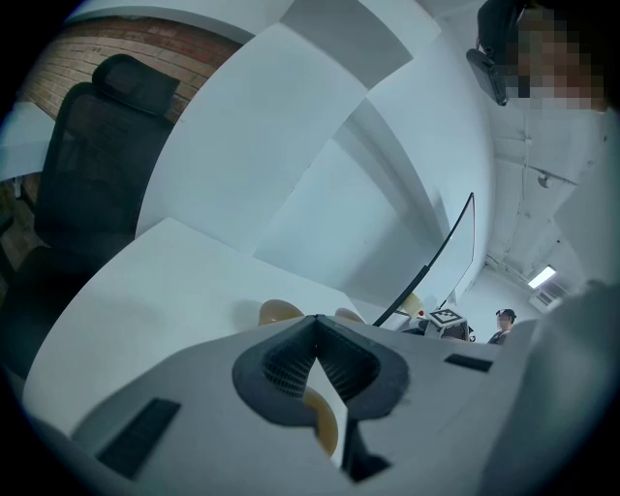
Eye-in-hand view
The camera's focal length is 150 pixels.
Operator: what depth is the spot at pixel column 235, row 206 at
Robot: Roughly 39.7cm.
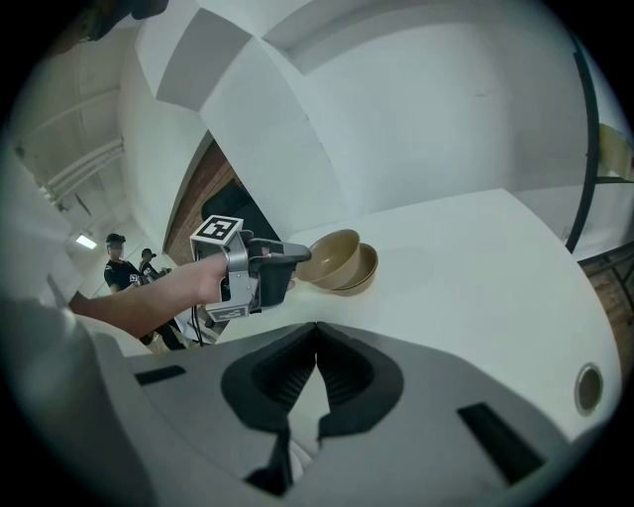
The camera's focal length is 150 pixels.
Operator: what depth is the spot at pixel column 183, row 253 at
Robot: Roughly 240.7cm.
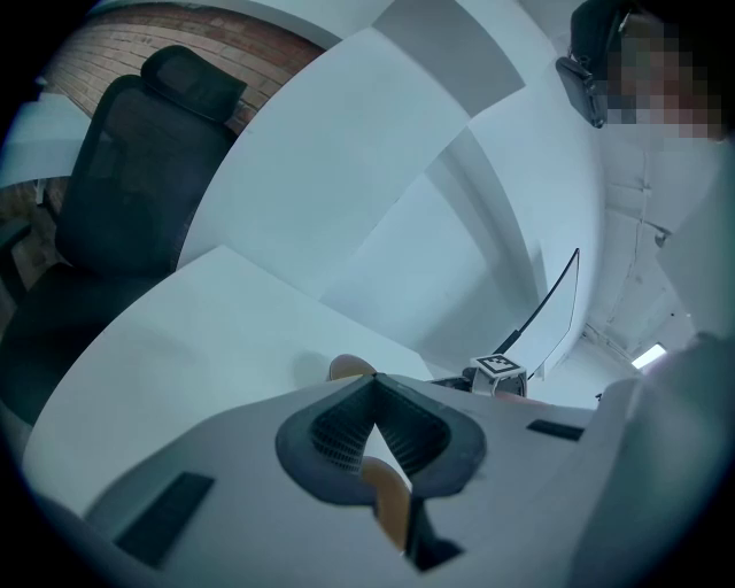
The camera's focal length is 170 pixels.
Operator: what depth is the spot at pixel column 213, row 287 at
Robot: Roughly 24.0cm.
